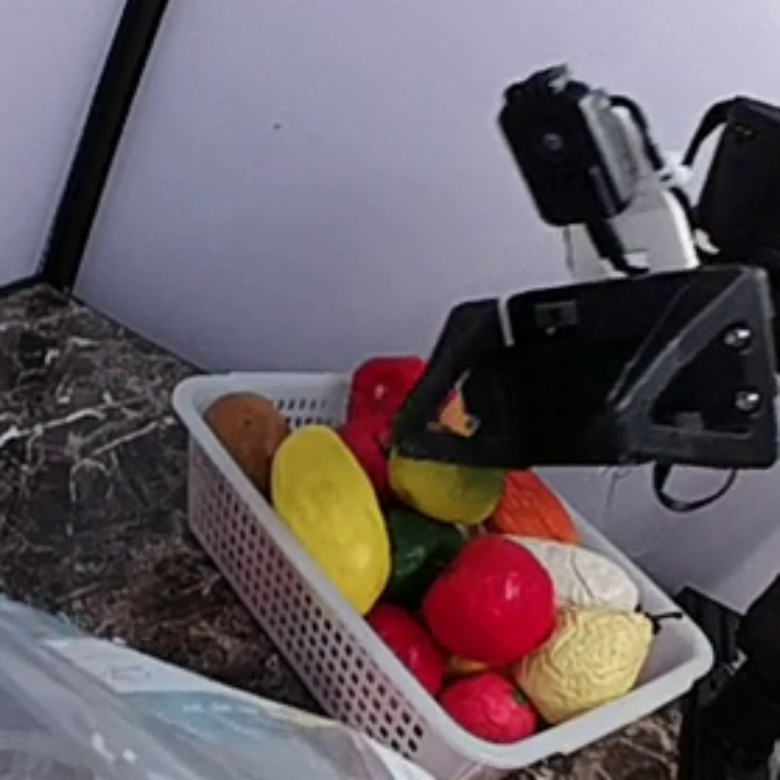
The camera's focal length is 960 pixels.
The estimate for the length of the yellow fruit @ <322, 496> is 4 in.
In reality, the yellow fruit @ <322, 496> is 2 in wide.
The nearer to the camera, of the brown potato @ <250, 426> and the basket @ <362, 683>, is the basket.
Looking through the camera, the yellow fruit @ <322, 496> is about 21 in away.
